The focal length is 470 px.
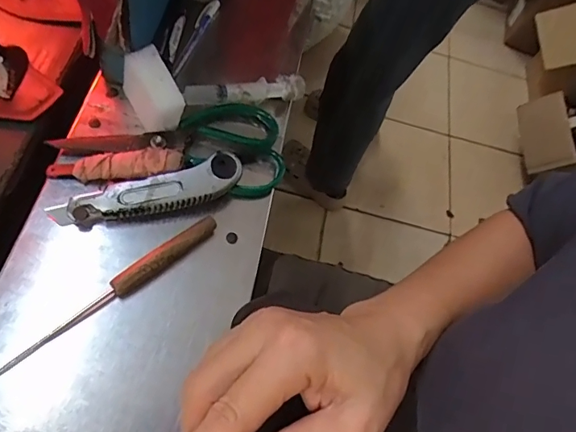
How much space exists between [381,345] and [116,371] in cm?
20.6

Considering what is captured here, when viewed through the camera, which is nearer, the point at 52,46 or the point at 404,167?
the point at 52,46

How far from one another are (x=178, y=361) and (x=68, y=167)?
0.644ft

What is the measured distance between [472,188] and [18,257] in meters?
1.493

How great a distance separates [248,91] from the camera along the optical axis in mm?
473

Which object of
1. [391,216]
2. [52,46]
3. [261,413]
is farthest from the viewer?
[391,216]

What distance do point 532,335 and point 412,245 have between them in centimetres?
133.6

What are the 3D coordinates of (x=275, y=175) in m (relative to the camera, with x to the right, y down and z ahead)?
(-0.013, -0.040, 0.465)

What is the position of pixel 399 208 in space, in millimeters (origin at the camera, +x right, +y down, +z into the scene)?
(350, -24, 1496)

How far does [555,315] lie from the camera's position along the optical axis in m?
0.231

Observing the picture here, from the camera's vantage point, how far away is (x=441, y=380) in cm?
25.8

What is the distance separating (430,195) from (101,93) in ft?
4.174

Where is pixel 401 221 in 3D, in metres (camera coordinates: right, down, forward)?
(0.354, 0.016, 1.490)

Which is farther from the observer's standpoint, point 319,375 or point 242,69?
point 242,69

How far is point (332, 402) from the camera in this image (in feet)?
0.732

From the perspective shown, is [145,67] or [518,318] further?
[145,67]

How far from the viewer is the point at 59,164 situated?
407mm

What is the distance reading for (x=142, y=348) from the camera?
352mm

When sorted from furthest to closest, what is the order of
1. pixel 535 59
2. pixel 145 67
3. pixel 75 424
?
pixel 535 59
pixel 145 67
pixel 75 424

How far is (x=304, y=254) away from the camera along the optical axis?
146.1cm

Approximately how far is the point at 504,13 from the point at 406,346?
8.371 ft

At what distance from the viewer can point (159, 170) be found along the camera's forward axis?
0.403 meters

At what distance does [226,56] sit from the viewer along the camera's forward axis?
66.6 centimetres
